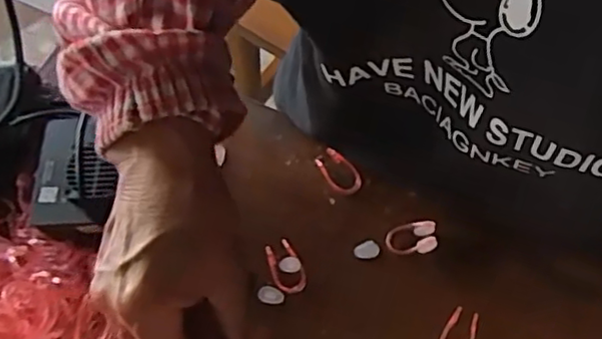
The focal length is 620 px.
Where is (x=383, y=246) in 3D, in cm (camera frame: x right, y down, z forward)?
(6.0, 5.4, 43.7)

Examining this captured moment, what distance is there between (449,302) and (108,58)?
24.7 centimetres

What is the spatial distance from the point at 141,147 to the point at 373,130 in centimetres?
19.3

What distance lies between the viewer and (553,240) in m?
0.40

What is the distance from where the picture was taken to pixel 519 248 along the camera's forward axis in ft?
1.32

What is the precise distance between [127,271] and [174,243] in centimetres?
2.4

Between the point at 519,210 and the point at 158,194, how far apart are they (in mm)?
231

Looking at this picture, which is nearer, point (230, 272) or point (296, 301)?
point (230, 272)

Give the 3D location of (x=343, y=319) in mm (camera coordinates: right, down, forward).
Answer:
(30, 102, 422)

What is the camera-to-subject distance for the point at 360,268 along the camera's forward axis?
43.3 cm

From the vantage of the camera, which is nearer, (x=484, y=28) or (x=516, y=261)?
(x=484, y=28)

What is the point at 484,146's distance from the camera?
255 mm

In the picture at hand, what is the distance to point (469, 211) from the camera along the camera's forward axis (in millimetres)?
426

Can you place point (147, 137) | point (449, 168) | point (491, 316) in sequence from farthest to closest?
point (449, 168) → point (491, 316) → point (147, 137)

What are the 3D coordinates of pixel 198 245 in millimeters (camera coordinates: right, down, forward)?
(-47, 38, 324)

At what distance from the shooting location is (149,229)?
0.32 meters

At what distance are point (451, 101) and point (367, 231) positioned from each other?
199 mm

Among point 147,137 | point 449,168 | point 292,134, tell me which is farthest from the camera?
point 292,134

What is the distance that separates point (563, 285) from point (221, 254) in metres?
0.23

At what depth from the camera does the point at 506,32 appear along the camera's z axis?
193 mm

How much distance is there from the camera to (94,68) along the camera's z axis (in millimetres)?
325

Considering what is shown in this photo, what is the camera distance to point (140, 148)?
1.075 ft
